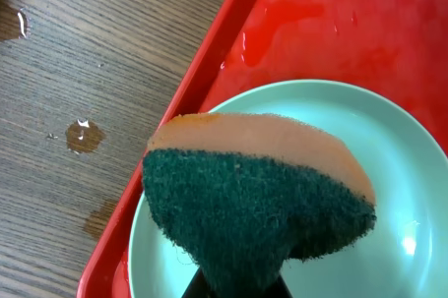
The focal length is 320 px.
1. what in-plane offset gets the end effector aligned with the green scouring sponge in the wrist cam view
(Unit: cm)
right: 0.5 / up: 3.5
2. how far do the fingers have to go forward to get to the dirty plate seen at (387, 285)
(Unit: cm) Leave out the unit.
7.0
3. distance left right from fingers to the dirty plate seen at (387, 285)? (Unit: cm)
right: 9.2
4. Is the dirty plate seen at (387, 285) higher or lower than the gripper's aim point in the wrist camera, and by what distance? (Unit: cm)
down: 8.7
